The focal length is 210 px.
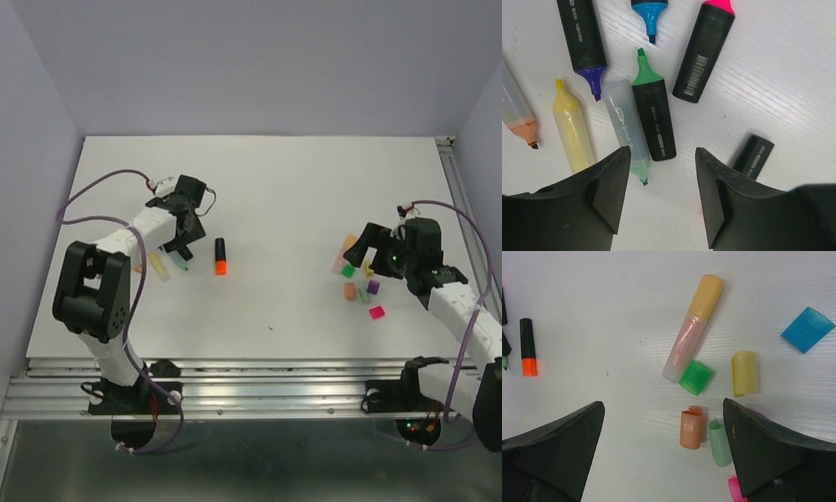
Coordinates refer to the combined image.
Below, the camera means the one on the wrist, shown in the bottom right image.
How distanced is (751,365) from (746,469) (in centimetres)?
10.9

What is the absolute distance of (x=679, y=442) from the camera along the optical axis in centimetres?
24.8

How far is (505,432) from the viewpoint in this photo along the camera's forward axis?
1.501 ft

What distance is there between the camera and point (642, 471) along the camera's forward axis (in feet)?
0.917

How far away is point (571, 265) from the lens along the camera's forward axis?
313 millimetres

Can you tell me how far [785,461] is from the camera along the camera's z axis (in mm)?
68

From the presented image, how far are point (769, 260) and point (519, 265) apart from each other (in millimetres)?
429

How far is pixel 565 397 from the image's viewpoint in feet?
1.136

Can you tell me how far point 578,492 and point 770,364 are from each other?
182 mm

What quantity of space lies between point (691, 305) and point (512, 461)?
7.55 inches

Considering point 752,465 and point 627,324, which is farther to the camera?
point 627,324

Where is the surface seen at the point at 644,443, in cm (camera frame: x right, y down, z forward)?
(-3.4, 8.7, 27.4)

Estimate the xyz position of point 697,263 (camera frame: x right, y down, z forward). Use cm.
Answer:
(2.9, -12.2, 21.9)

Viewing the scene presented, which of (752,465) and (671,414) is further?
(671,414)

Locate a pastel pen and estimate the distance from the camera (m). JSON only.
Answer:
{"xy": [682, 350], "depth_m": 0.221}

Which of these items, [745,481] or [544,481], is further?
[745,481]

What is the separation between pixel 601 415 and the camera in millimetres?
144

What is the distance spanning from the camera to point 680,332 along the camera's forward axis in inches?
8.66
